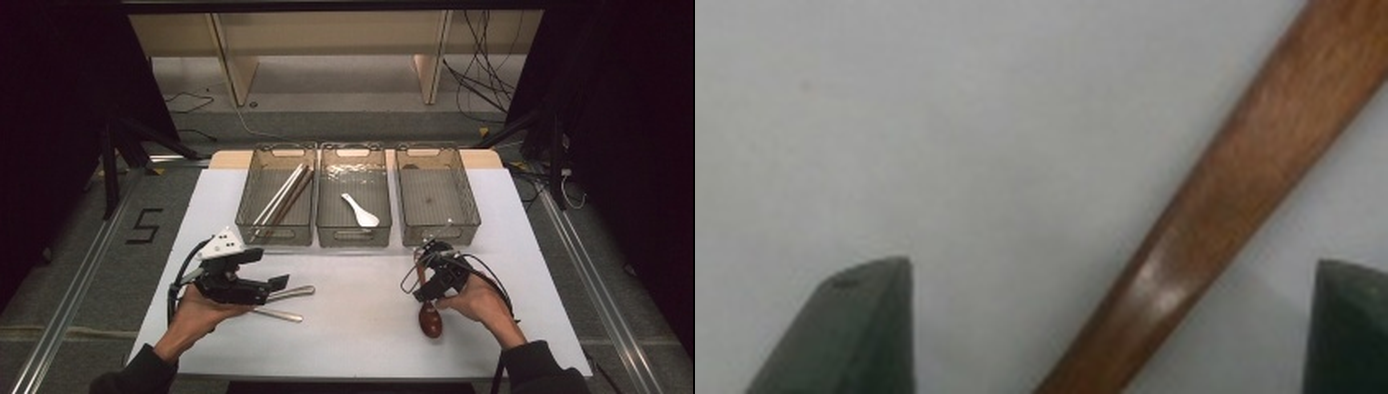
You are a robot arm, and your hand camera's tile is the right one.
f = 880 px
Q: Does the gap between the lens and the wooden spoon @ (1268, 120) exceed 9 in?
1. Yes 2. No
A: 2. No
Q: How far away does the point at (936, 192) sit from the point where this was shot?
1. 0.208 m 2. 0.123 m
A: 2. 0.123 m
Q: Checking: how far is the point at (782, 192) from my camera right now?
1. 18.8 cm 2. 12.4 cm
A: 2. 12.4 cm
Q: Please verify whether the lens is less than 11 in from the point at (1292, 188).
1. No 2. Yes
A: 2. Yes
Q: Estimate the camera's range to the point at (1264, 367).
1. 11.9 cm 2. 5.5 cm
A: 1. 11.9 cm
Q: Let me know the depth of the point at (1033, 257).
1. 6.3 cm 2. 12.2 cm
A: 2. 12.2 cm
